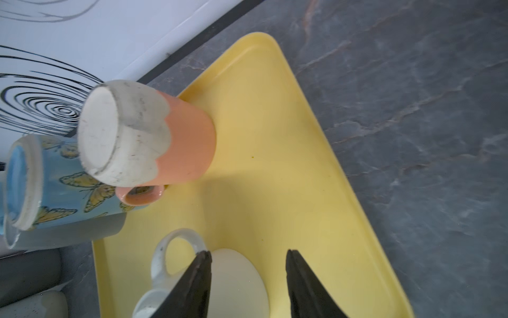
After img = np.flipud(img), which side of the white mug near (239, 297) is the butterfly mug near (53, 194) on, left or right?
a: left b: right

a

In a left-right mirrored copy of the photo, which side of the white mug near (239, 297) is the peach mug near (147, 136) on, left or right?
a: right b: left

a

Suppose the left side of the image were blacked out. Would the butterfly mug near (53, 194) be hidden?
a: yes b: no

a

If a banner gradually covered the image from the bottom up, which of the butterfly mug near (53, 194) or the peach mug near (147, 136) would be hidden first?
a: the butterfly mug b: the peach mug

a

